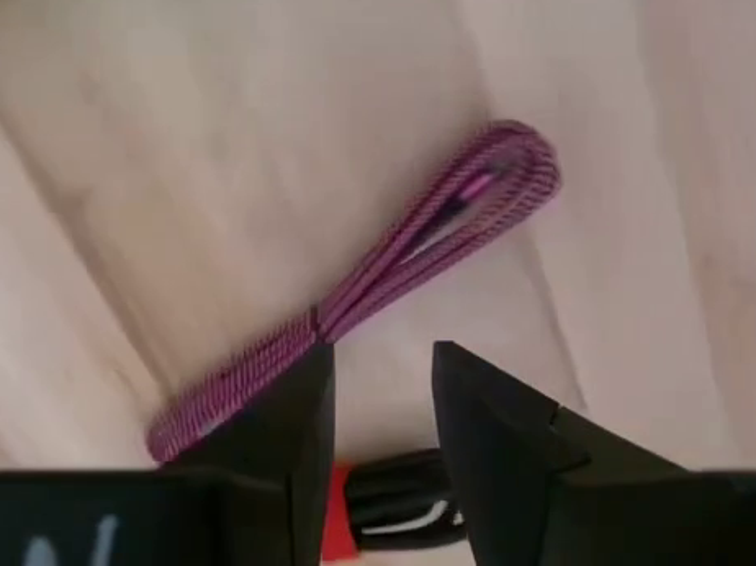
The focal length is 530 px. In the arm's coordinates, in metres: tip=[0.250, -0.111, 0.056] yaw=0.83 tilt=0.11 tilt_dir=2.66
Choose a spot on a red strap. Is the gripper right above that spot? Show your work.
Red strap: at (337, 542)
Spot straight below the gripper: (378, 292)
Offset right in the image ≈ -0.013 m
Offset up in the image ≈ -0.088 m
Image right, in the arm's axes = (cos(yaw), sin(yaw)) = (cos(0.83), sin(0.83)) = (0.675, 0.738)
Image up, in the arm's axes = (-sin(yaw), cos(yaw)) = (-0.738, 0.675)
Move = offset right × image right + offset up × image up = -0.013 × (0.675, 0.738) + (-0.088) × (-0.738, 0.675) = (0.056, -0.069) m
Goal = tip + move = (0.250, -0.111) + (0.056, -0.069) = (0.306, -0.180) m
Length of the move = √(0.056² + (-0.069)²) = 0.089 m
Lined up (within 0.02 m)? 0.089 ≥ 0.02, so no
